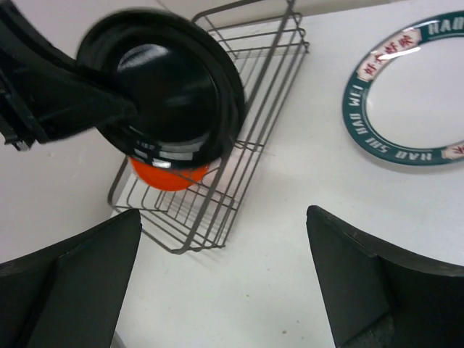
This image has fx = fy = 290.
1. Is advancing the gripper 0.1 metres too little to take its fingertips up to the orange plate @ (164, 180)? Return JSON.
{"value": true}
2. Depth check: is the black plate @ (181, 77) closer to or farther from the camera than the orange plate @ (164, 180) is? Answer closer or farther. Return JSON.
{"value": "closer"}
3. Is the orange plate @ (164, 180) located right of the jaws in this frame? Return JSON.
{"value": false}
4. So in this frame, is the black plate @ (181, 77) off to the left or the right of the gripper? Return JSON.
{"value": "left"}
